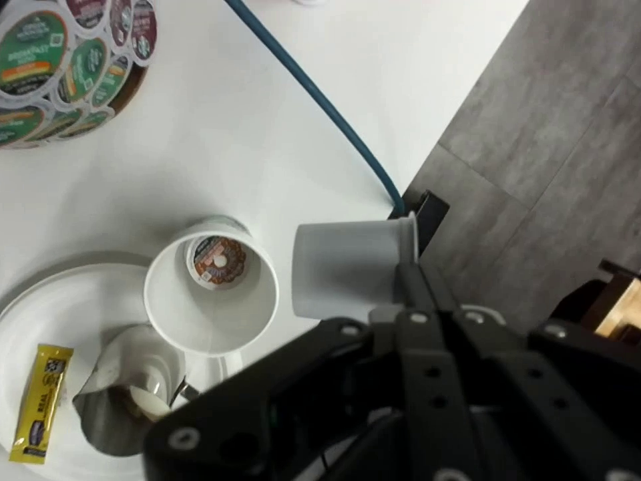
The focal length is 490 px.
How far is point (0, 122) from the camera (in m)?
0.239
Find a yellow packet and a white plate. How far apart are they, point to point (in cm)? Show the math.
Yellow packet: pixel (29, 449), depth ≈ 44.7 cm
White plate: pixel (85, 301), depth ≈ 44.0 cm
Gap in the image plane ≈ 14.7 cm
Depth gap = 44.7 − 44.0 = 0.7 cm
Straight-line distance = √(gap in the image plane² + depth gap²) = √(14.7² + 0.7²) = 14.7 cm
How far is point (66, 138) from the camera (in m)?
0.372
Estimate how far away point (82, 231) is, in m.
0.427
